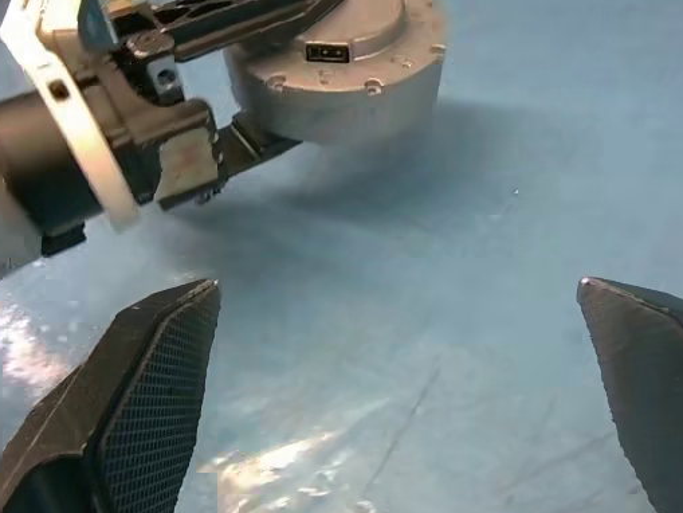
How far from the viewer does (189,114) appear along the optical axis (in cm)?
17.3

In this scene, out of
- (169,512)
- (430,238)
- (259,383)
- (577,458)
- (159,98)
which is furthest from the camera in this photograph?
(430,238)

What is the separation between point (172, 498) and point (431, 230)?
0.544 feet

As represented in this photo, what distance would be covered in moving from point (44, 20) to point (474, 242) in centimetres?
16.9

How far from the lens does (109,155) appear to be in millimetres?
156

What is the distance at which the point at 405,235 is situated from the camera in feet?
0.743

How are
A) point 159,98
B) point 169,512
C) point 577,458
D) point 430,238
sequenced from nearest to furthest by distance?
1. point 169,512
2. point 577,458
3. point 159,98
4. point 430,238

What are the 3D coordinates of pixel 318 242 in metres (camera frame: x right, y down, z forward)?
(-0.010, -0.006, 0.237)

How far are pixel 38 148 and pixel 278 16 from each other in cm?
9.1

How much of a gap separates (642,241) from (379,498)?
131mm

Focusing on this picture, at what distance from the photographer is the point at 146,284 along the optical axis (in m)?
0.252

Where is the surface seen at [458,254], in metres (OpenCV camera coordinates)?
(0.047, -0.001, 0.213)

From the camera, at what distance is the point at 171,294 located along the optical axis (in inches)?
3.54

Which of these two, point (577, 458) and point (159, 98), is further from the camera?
point (159, 98)

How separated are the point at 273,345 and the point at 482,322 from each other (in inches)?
3.14

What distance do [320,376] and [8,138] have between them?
12.7 centimetres

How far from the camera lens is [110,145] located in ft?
0.520

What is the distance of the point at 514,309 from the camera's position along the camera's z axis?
0.190 m

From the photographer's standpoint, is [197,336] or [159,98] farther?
[159,98]

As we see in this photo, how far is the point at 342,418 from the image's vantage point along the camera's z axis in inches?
7.10

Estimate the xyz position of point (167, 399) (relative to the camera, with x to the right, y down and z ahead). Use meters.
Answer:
(-0.025, 0.020, 0.076)

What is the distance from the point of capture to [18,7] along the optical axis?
6.43 inches

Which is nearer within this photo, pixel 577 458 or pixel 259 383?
pixel 577 458
